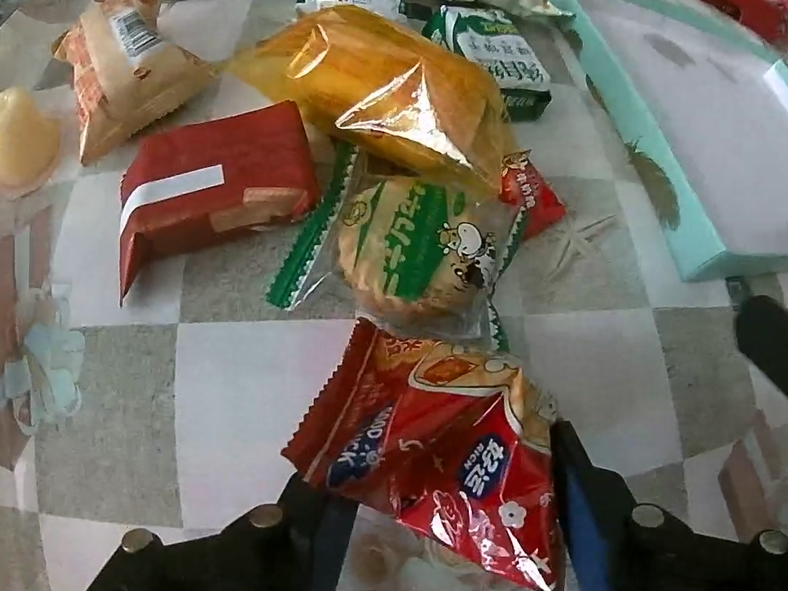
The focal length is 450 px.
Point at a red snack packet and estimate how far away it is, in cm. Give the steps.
Location: (445, 437)
Edges: (327, 381), (553, 492)
Size in the image = sqrt((553 - 327)**2 + (492 - 381)**2) = 252 px
Actual size ~ 5.5 cm
Depth = focal length * actual size / size in the image = 450 * 5.5 / 252 = 9.8 cm
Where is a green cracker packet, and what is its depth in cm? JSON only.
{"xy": [418, 248], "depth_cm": 13.9}
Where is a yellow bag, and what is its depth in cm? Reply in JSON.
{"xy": [380, 86], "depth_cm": 13.3}
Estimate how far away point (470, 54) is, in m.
0.174
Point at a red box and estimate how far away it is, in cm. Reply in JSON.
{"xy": [213, 181], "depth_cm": 12.4}
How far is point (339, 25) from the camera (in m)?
0.124
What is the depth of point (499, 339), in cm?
15.2
